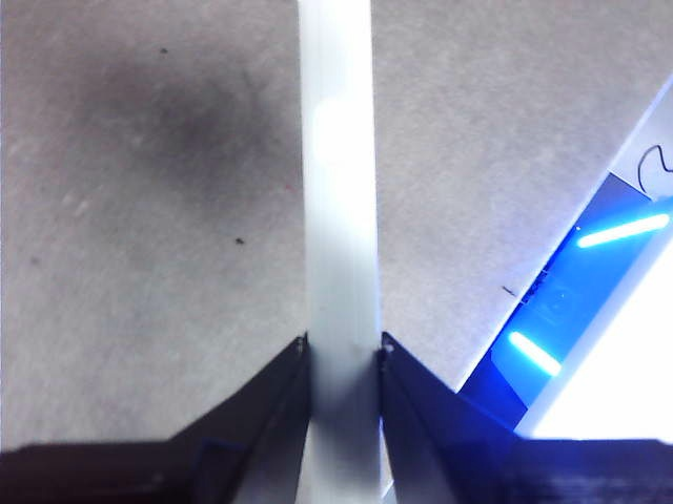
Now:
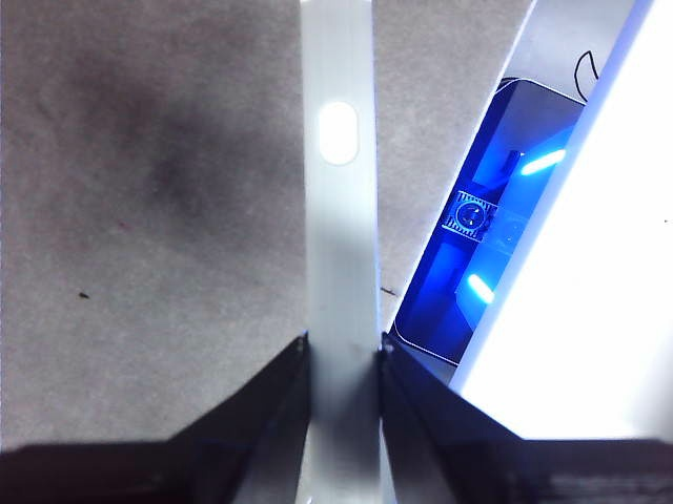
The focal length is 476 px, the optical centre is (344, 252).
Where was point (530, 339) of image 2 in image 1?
[628, 363]
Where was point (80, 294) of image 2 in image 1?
[236, 238]
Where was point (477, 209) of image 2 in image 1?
hidden
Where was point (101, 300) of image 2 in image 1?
[252, 247]
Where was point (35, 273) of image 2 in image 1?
[202, 212]
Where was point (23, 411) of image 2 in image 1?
[156, 332]
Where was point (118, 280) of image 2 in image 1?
[271, 233]
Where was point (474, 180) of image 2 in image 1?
hidden
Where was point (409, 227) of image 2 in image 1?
[537, 237]
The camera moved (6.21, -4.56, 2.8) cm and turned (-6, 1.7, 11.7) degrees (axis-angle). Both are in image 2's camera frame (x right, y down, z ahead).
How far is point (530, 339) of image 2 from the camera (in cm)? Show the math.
Same point in image 1: (628, 363)
Lens distortion: small
Corrected for the turn = (628, 363) rotated by (6, -1.7, -11.7) degrees = (617, 254)
Disparity in x = 617 - 530 = 87 px
Pixels from centre = 617 - 344 = 273 px
Depth = (focal length × move right - pixels from centre × move ahead) / disparity = (476 × 6.21 - 273 × 2.8) / 87 = (2955.96 - 764.4) / 87 = 2191.56 / 87 = 25.2 cm
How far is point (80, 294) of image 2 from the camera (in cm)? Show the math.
Same point in image 1: (236, 238)
Lens distortion: small
Corrected for the turn = (236, 238) rotated by (6, -1.7, -11.7) degrees = (215, 212)
Disparity in x = 215 - 80 = 135 px
Pixels from centre = 215 - 344 = -129 px
Depth = (focal length × move right - pixels from centre × move ahead) / disparity = (476 × 6.21 - (-129) × 2.8) / 135 = (2955.96 - (-361.2)) / 135 = 3317.16 / 135 = 24.6 cm
